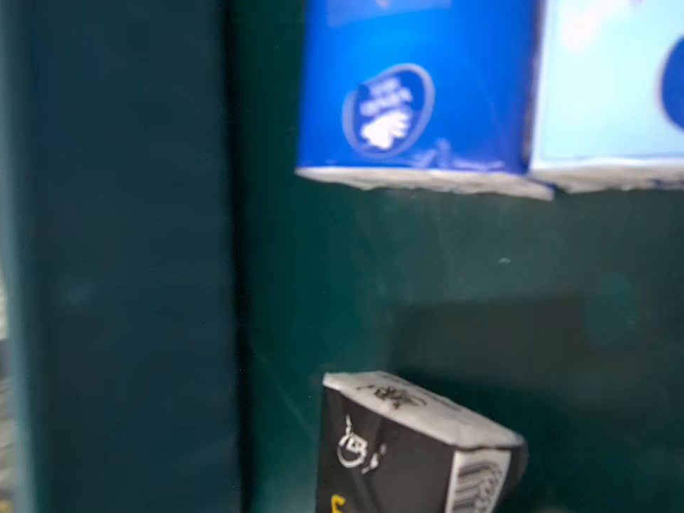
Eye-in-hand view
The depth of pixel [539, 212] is 10.1cm.
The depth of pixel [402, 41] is 9.2cm.
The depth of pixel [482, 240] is 10.8cm.
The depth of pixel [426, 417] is 8.2cm.
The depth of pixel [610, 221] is 9.2cm.
